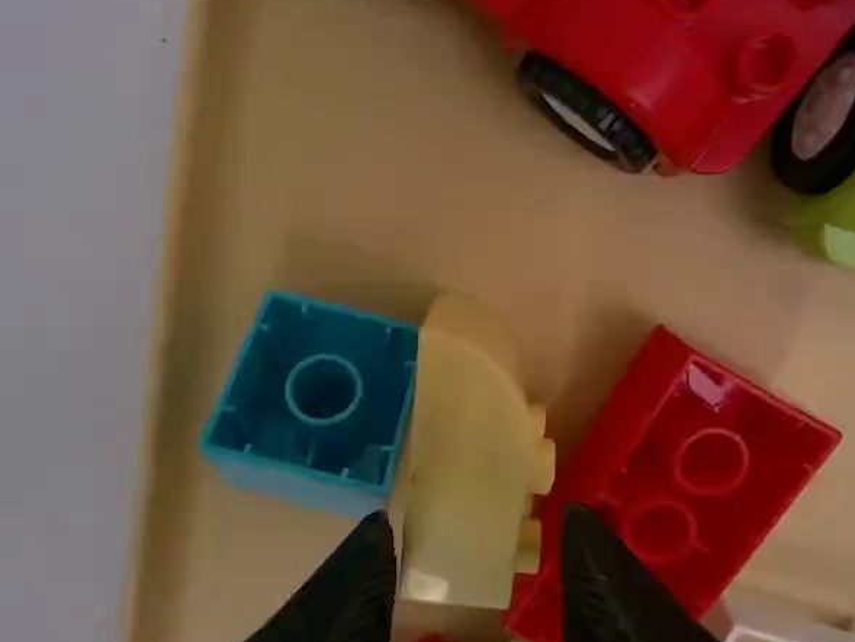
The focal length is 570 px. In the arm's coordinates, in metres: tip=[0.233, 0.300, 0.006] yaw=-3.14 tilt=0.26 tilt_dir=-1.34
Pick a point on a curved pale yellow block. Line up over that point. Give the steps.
Curved pale yellow block: pixel (468, 450)
Where the gripper would land: (479, 538)
Gap right in the picture: about -0.002 m
Gap up in the picture: about 0.016 m
Picture right, in the arm's axes = (cos(yaw), sin(yaw)) = (cos(-3.14), sin(-3.14)) = (-1.000, -0.002)
Picture up, in the arm's axes = (-sin(yaw), cos(yaw)) = (0.002, -1.000)
Move = gap right * picture right + gap up * picture up = -0.002 * (-1.000, -0.002) + 0.016 * (0.002, -1.000) = (0.002, -0.016) m
Goal = tip + move = (0.233, 0.300) + (0.002, -0.016) = (0.235, 0.284) m
Distance to move = sqrt(0.002^2 + (-0.016)^2) = 0.016 m
Lined up before moving (within 0.02 m)? 0.016 < 0.02, so yes
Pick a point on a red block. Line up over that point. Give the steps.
Red block: pixel (697, 472)
Where the gripper would land: (479, 538)
Gap right in the picture: about 0.039 m
Gap up in the picture: about 0.006 m
Picture right, in the arm's axes = (cos(yaw), sin(yaw)) = (cos(-3.14), sin(-3.14)) = (-1.000, -0.002)
Picture up, in the arm's axes = (-sin(yaw), cos(yaw)) = (0.002, -1.000)
Move = gap right * picture right + gap up * picture up = 0.039 * (-1.000, -0.002) + 0.006 * (0.002, -1.000) = (-0.039, -0.006) m
Goal = tip + move = (0.233, 0.300) + (-0.039, -0.006) = (0.194, 0.294) m
Distance to move = sqrt((-0.039)^2 + (-0.006)^2) = 0.039 m
Lined up before moving (within 0.02 m)? 0.039 >= 0.02, so no
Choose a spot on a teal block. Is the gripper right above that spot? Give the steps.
Teal block: pixel (322, 391)
Where the gripper would land: (479, 538)
Gap right in the picture: about -0.031 m
Gap up in the picture: about 0.020 m
Picture right, in the arm's axes = (cos(yaw), sin(yaw)) = (cos(-3.14), sin(-3.14)) = (-1.000, -0.002)
Picture up, in the arm's axes = (-sin(yaw), cos(yaw)) = (0.002, -1.000)
Move = gap right * picture right + gap up * picture up = -0.031 * (-1.000, -0.002) + 0.020 * (0.002, -1.000) = (0.031, -0.020) m
Goal = tip + move = (0.233, 0.300) + (0.031, -0.020) = (0.264, 0.280) m
Distance to move = sqrt(0.031^2 + (-0.020)^2) = 0.037 m
Lined up (within 0.02 m)? 0.037 >= 0.02, so no
